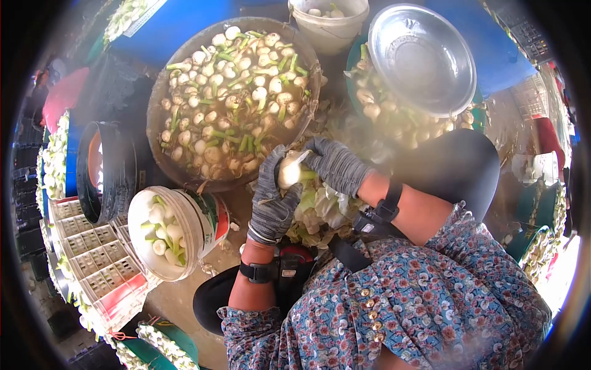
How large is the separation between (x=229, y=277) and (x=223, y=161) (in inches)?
13.35

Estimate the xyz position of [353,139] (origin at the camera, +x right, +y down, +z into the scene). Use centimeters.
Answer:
(18.9, -16.5, 60.1)

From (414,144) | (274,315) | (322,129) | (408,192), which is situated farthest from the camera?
(322,129)

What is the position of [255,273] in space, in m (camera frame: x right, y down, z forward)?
(-0.068, 0.139, 0.282)

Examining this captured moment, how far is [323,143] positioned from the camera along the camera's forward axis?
0.312 m

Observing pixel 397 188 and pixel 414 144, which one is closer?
pixel 397 188

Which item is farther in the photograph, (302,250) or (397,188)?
(302,250)

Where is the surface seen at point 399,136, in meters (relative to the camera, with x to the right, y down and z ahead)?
(0.293, -0.149, 0.471)

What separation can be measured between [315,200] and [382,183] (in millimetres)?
235

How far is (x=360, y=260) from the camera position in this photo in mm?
274

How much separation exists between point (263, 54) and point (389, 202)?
0.560 meters

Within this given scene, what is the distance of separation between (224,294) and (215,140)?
0.428 metres

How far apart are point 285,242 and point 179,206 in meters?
0.378

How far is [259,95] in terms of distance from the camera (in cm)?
50.6

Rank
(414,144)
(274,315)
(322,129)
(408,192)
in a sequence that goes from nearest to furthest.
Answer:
1. (408,192)
2. (274,315)
3. (414,144)
4. (322,129)

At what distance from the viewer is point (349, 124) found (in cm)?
60.7

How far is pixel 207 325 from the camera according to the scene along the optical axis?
0.293 meters

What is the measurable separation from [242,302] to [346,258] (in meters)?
0.192

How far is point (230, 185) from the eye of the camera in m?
0.532

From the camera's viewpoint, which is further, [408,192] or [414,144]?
[414,144]

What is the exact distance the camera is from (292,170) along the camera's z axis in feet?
1.003

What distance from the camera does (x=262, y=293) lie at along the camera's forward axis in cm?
28.2

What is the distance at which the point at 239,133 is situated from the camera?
1.738 feet
